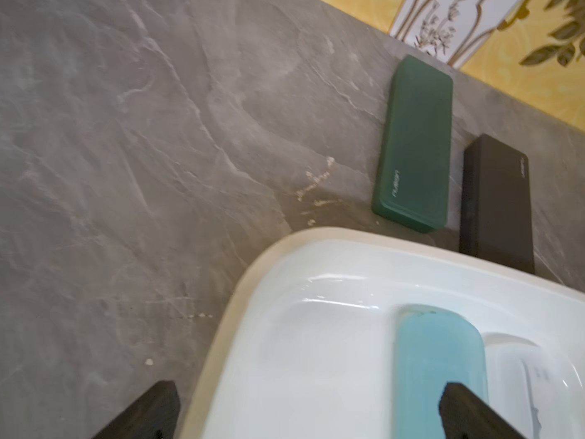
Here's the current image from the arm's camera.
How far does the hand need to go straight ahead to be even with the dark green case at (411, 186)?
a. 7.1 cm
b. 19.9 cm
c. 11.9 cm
b. 19.9 cm
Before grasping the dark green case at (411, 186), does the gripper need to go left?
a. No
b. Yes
a. No
